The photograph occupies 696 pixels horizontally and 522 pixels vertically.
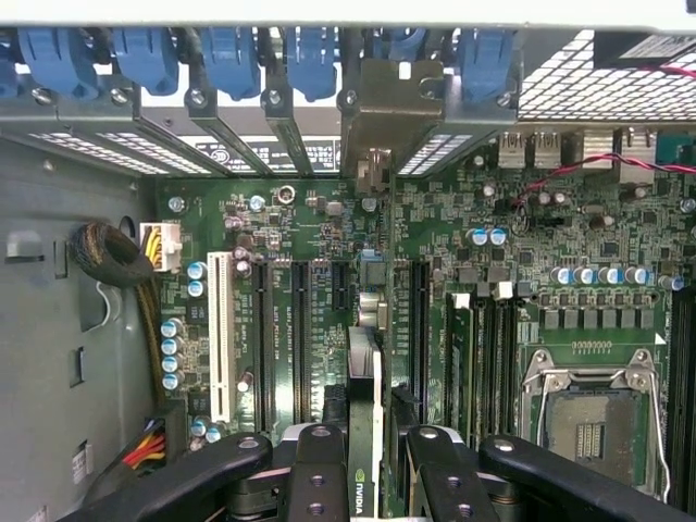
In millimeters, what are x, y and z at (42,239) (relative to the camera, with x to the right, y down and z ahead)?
(-106, -9, 147)

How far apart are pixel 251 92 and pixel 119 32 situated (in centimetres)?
3.2

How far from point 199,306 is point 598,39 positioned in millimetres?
198

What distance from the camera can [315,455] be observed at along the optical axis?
0.303 ft

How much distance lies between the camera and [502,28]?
7.5 centimetres

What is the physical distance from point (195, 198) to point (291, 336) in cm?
8.8

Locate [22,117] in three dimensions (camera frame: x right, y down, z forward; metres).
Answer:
(-0.087, -0.039, 0.113)

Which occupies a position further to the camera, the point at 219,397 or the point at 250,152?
the point at 219,397

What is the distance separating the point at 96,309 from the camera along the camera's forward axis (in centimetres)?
17.9

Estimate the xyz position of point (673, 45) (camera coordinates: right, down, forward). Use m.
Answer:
(0.066, -0.044, 0.085)

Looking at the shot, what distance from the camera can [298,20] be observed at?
73 mm

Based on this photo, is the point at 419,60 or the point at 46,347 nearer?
the point at 419,60

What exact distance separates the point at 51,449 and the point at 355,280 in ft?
0.474

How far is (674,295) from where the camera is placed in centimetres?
23.0

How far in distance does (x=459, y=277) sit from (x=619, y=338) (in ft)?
0.312

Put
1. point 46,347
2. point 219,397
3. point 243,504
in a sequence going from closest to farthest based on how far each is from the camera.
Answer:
point 243,504 < point 46,347 < point 219,397

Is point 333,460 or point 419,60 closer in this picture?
point 333,460

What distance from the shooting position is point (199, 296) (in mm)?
222

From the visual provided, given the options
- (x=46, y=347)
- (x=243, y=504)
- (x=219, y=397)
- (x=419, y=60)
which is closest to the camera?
(x=243, y=504)

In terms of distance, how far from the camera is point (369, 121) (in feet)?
0.386

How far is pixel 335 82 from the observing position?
106 mm

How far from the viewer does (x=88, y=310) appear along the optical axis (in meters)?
0.174

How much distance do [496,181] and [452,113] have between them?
0.387 ft
